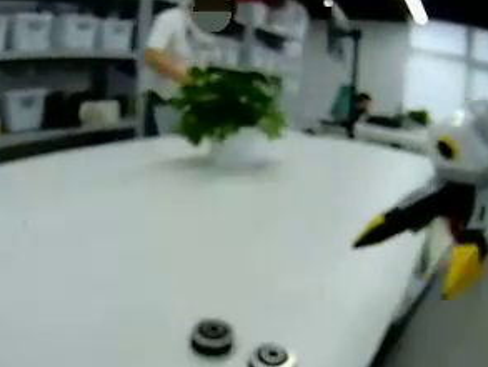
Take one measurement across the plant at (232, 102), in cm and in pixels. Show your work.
Physical size ≈ 29.7 cm
Endpoints: (174, 108), (277, 99)
Apparent size = √((277 − 174)² + (108 − 99)²) = 103 px
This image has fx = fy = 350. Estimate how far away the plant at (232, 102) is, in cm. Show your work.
Depth = focal length × physical size ÷ apparent size = 350 × 29.7 ÷ 103 = 100.9 cm
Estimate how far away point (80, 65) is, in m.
2.639
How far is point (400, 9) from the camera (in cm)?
402.2
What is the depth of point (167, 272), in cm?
47.7
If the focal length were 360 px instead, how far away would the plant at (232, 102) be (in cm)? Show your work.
Depth = focal length × physical size ÷ apparent size = 360 × 29.7 ÷ 103 = 103.8 cm
